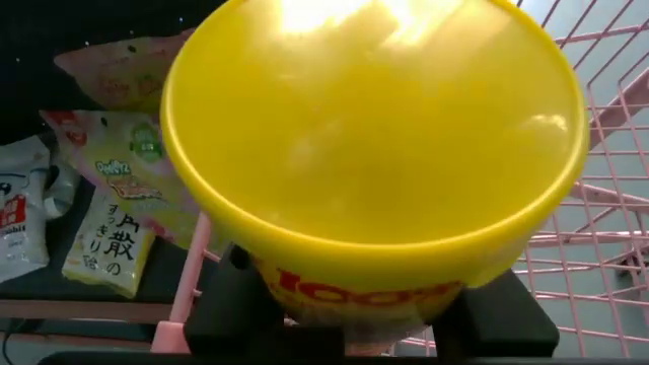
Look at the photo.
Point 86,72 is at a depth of 33 centimeters.
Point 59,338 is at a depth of 93 centimeters.
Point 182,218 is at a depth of 33 centimeters.
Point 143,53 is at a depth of 31 centimeters.
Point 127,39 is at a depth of 30 centimeters.
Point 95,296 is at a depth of 43 centimeters.
